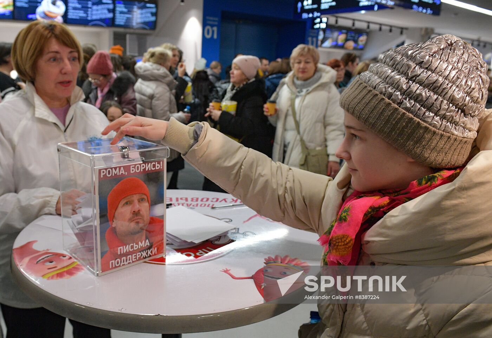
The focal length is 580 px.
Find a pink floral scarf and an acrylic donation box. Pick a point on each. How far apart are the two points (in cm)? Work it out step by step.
Pink floral scarf: at (370, 215), depth ≈ 112.3 cm
Acrylic donation box: at (113, 202), depth ≈ 121.9 cm
Gap across the image ≈ 52.2 cm
Depth gap = 121.9 - 112.3 = 9.6 cm
Total distance = √(gap across the image² + depth gap²) = √(52.2² + 9.6²) = 53.1 cm
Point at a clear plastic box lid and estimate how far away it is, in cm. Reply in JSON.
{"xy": [108, 147], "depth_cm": 127.0}
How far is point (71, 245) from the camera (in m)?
1.33
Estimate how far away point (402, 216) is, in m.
1.06
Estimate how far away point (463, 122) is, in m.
1.09
